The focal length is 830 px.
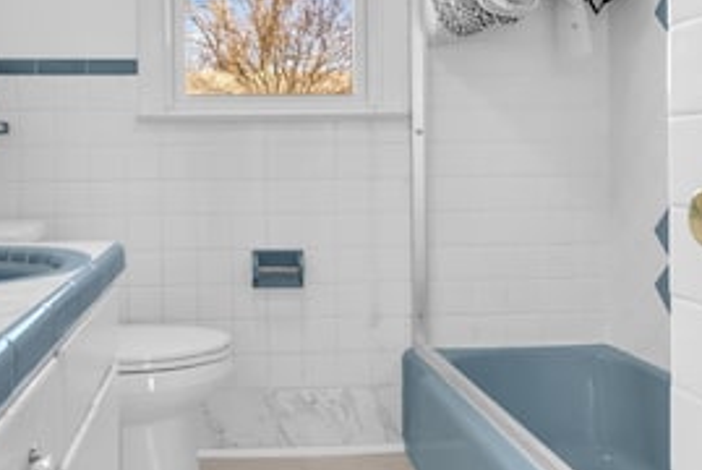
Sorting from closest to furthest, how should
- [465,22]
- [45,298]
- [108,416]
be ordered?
[45,298]
[108,416]
[465,22]

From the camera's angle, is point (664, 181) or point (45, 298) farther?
point (664, 181)

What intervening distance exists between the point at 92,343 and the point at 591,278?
2.03m

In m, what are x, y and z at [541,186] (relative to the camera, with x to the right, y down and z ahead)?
(0.63, -0.17, 2.87)

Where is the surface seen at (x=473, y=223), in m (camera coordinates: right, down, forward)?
(0.40, -0.05, 2.85)

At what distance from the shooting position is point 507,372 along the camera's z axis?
281 cm

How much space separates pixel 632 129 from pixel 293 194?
1.11 m

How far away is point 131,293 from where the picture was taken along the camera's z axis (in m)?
2.68

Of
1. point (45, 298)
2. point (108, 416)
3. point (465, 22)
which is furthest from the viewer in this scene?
point (465, 22)

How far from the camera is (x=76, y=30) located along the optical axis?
2606 millimetres

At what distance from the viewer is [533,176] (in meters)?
2.86

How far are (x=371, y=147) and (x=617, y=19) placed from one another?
903 mm

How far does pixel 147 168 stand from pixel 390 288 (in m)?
0.91

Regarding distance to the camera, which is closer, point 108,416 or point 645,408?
point 108,416

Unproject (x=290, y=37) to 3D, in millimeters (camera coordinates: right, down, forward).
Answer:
(-213, -683, 2799)

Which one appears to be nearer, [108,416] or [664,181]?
[108,416]

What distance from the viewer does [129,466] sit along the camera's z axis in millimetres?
2171

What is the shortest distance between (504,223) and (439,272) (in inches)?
10.9

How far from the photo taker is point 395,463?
110 inches

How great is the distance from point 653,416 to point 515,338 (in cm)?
49

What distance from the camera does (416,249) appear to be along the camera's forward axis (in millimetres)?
2764

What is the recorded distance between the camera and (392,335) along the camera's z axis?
286 cm

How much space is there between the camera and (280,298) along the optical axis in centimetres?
278
